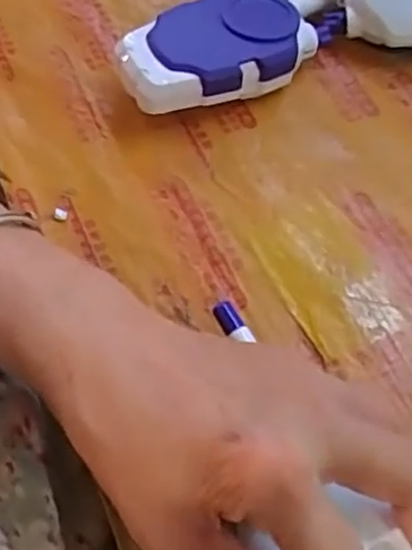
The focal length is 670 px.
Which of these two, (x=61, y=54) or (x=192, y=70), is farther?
(x=61, y=54)

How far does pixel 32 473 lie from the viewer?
0.299 meters

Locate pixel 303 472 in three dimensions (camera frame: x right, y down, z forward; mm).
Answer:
(27, 56, 202)

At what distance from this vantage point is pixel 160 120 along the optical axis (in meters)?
0.374

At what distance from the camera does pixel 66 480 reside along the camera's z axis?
1.023 ft

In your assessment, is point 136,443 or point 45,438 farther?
point 45,438

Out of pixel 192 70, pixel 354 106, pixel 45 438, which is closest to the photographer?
pixel 45 438

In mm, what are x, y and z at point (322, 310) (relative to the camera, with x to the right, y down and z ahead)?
(55, 16, 328)

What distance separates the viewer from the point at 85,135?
0.370m

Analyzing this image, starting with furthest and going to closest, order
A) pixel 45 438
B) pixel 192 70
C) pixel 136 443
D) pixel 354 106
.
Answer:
pixel 354 106
pixel 192 70
pixel 45 438
pixel 136 443

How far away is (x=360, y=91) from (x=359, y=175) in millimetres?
61

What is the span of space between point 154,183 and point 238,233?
5.3 centimetres

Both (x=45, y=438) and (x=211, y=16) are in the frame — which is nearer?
(x=45, y=438)

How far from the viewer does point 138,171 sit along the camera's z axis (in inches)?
14.22

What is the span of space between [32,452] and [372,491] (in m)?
0.152

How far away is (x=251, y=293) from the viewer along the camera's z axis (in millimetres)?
334

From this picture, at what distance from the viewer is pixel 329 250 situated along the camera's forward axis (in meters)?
0.342

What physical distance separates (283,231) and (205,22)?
0.126 meters

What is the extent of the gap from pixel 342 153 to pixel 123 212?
0.125 metres

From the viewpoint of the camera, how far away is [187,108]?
36.6 cm

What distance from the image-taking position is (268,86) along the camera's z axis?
1.220ft

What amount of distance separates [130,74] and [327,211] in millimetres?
128

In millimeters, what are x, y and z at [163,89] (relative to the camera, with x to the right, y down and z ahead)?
(-22, -97, 341)
